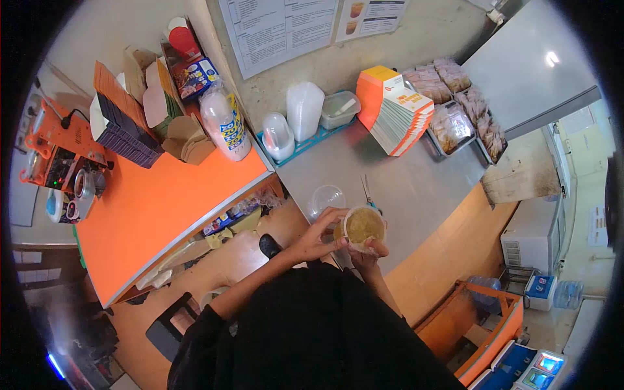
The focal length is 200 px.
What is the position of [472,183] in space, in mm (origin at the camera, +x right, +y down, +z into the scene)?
(710, -85, 696)

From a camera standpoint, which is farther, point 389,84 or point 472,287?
point 472,287

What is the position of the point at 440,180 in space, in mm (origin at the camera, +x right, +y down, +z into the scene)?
(480, -84, 661)

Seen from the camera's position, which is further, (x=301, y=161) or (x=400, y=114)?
(x=301, y=161)

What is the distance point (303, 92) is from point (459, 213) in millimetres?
1765

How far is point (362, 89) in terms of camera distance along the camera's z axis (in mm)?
535

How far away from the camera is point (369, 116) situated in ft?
2.030

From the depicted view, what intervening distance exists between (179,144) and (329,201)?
51.8cm

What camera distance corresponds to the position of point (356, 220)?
0.363 metres

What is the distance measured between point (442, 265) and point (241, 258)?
5.375ft

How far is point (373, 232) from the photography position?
1.199ft

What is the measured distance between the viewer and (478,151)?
28.73 inches

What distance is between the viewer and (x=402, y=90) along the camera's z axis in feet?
1.630

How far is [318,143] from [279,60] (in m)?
0.363

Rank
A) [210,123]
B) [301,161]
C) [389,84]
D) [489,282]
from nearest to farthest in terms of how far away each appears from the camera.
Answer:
1. [210,123]
2. [389,84]
3. [301,161]
4. [489,282]

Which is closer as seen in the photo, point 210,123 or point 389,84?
point 210,123

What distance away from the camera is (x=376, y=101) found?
532mm

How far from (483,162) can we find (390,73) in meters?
0.709

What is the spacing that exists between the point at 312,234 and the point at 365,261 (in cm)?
12.5

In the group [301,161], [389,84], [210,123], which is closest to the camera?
[210,123]

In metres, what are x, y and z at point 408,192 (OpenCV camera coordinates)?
(0.325, -0.033, 0.646)

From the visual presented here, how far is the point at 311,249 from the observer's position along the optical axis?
0.375m

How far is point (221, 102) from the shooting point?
1.214 feet
